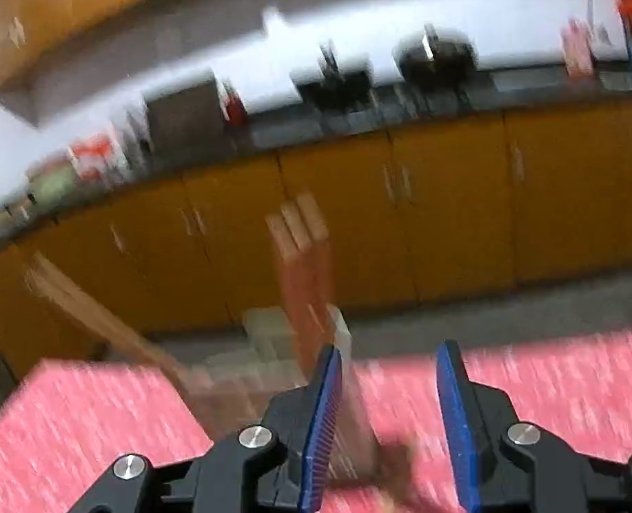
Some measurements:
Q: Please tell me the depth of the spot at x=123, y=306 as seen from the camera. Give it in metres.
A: 1.806 m.
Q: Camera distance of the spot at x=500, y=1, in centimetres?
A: 146.2 cm.
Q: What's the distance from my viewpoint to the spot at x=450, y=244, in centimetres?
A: 141.7 cm.
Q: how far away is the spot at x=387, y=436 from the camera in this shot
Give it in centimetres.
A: 36.4 cm.
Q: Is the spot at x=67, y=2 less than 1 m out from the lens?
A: No.
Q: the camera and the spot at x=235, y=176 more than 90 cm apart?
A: Yes.
